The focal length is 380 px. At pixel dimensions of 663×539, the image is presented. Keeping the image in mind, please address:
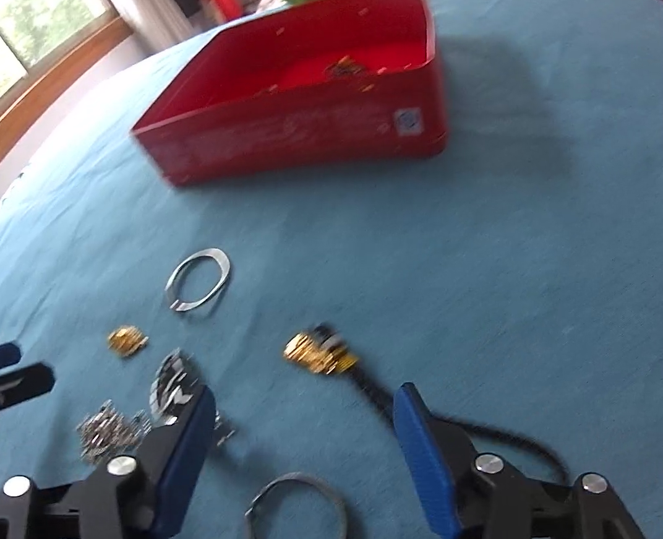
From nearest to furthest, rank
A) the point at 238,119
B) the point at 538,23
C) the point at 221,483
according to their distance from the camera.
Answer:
1. the point at 221,483
2. the point at 238,119
3. the point at 538,23

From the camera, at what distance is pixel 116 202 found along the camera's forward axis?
1.162 feet

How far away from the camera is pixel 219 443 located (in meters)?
0.176

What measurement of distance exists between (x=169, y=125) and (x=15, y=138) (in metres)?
1.542

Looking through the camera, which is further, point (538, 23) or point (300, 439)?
point (538, 23)

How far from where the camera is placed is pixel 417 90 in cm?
21.1

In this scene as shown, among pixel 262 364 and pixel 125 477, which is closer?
pixel 125 477

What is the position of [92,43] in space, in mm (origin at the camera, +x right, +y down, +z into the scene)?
(-1190, -1197, 1416)

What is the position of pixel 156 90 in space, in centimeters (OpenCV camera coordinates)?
(-29.1, -31.1, 54.9)

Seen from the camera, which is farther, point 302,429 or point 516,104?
point 516,104

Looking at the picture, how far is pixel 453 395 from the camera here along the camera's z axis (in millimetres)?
160

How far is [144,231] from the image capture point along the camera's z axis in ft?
0.996

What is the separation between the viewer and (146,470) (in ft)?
0.219

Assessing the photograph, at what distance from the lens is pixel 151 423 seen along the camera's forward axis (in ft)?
0.638

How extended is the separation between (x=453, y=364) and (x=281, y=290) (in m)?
0.107

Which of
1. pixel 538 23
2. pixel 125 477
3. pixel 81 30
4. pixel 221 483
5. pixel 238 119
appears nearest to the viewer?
pixel 125 477

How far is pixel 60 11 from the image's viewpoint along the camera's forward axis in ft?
4.148

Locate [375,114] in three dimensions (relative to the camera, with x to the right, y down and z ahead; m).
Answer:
(0.030, -0.100, 0.231)

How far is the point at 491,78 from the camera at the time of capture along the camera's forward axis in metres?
0.288

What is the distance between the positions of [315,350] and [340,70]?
11.26 inches

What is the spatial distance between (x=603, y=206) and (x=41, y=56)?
213.8cm

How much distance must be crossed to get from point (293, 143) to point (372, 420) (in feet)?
0.633

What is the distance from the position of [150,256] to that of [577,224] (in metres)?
0.303
